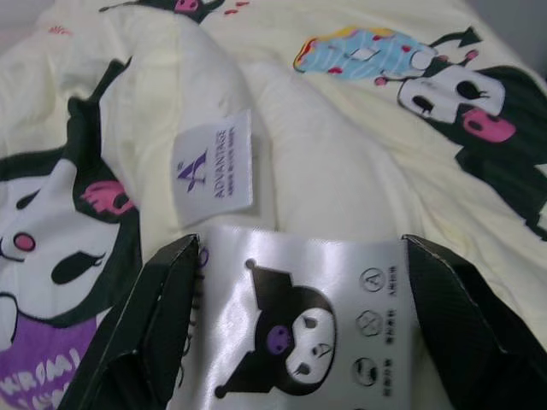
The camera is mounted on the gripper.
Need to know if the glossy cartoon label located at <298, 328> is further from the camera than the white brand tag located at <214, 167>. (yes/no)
No.

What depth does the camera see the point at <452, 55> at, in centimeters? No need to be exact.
About 36 centimeters.

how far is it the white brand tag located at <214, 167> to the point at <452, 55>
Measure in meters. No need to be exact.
About 0.34 meters.

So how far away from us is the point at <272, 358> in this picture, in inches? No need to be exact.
About 4 inches.

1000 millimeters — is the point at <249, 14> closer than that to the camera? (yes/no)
Yes.

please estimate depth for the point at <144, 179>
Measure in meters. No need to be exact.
About 0.15 meters.

